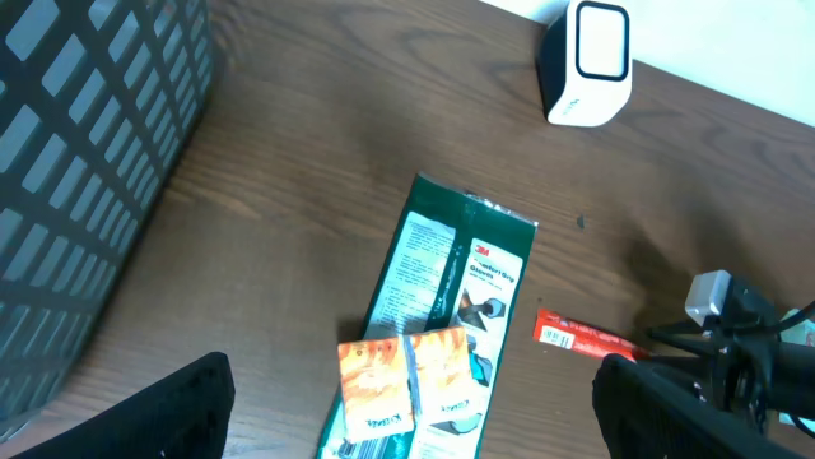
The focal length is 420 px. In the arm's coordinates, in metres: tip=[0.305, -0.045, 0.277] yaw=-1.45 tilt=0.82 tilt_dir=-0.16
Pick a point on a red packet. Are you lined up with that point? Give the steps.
Red packet: at (562, 332)
Going straight down, the gripper lands at: (314, 369)
Gap right in the picture ≈ 0.249 m
Gap up in the picture ≈ 0.039 m
Picture right, in the arm's axes = (cos(yaw), sin(yaw)) = (cos(-1.45), sin(-1.45)) = (0.121, -0.993)
Picture up, in the arm's axes = (-sin(yaw), cos(yaw)) = (0.993, 0.121)
Move = gap right × picture right + gap up × picture up = 0.249 × (0.121, -0.993) + 0.039 × (0.993, 0.121) = (0.069, -0.243) m
Goal = tip + move = (0.305, -0.045) + (0.069, -0.243) = (0.374, -0.288) m
Distance to move = √(0.069² + (-0.243)²) = 0.253 m
Lined up (within 0.02 m)? 0.253 ≥ 0.02, so no
